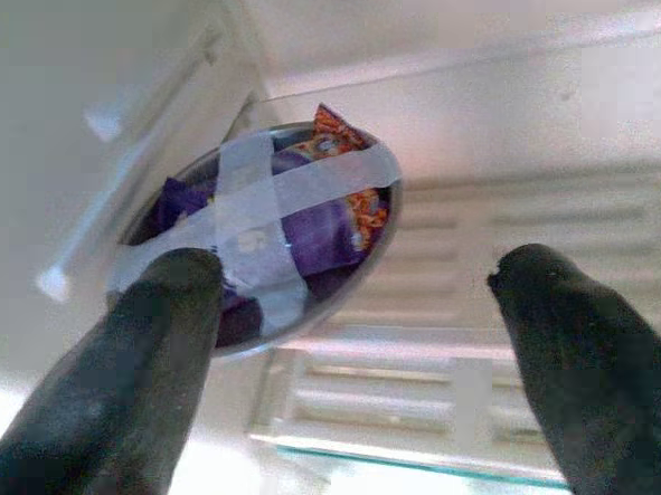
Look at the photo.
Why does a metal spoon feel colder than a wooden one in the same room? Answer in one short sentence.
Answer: Metal conducts heat away from your hand faster than wood does.
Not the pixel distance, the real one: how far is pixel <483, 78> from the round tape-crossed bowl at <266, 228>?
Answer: 223 mm
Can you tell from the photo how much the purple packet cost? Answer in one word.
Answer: No
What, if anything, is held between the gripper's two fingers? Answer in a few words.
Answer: Nothing that can be seen
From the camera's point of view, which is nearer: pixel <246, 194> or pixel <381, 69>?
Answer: pixel <246, 194>
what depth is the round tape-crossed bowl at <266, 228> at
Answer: 203 mm
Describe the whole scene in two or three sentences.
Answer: Two dark gripper fingers reach in from the bottom corners of a tilted, slightly blurry view. Beyond them is a round bowl containing purple and orange packaging, with strips of whitish tape crossed over the top. The surroundings are pale, with a slatted white surface on the right.
